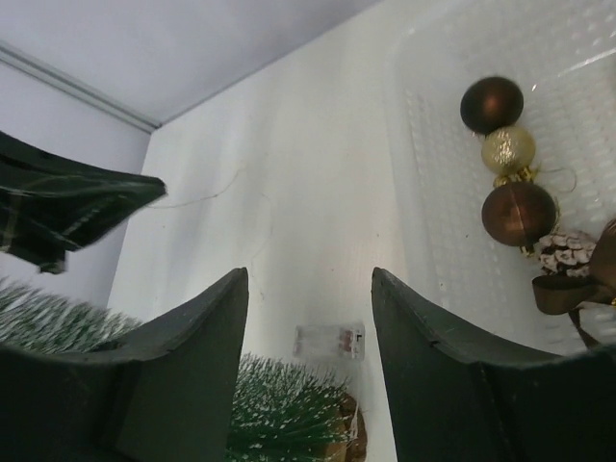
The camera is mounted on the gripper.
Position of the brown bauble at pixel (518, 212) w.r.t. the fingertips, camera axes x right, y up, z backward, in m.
(0.142, 0.031, -0.106)
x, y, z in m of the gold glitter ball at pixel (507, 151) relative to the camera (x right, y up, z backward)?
(0.148, 0.062, -0.282)
